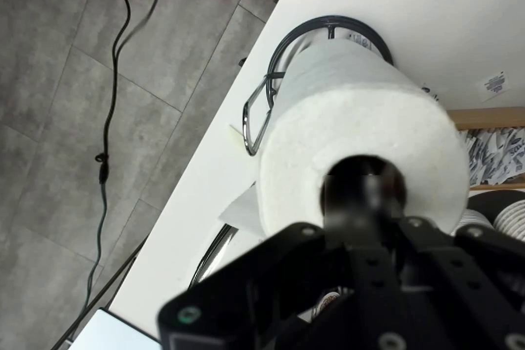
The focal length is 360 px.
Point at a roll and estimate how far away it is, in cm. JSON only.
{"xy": [301, 124], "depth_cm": 16.0}
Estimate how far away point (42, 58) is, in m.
1.36
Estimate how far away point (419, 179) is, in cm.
17.3
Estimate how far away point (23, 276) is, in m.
1.81
